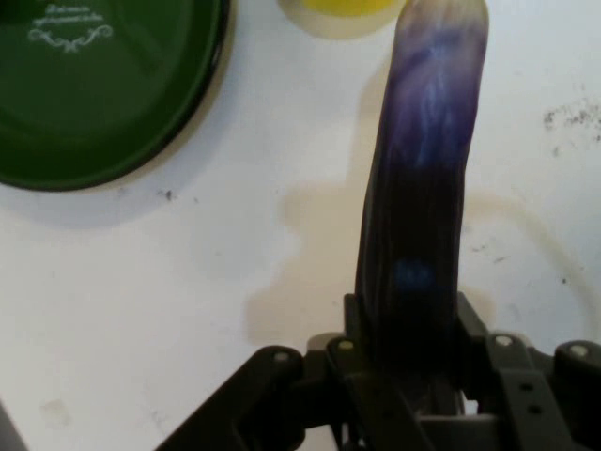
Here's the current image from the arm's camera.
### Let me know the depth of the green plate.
34.4 centimetres

